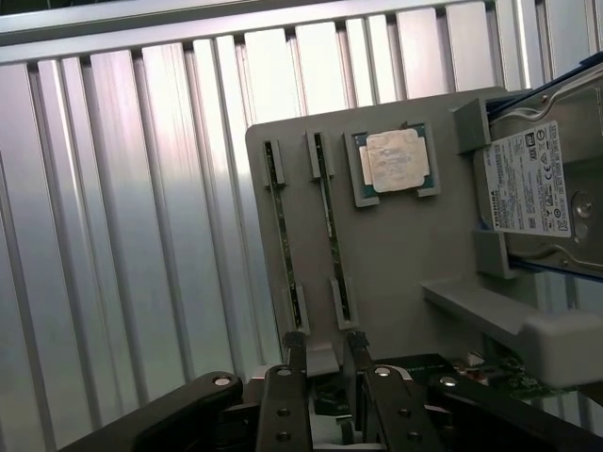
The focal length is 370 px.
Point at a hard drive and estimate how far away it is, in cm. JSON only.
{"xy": [539, 173], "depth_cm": 20.8}
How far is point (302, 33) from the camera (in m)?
0.287
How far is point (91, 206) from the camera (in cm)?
28.8
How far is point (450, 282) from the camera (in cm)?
28.7
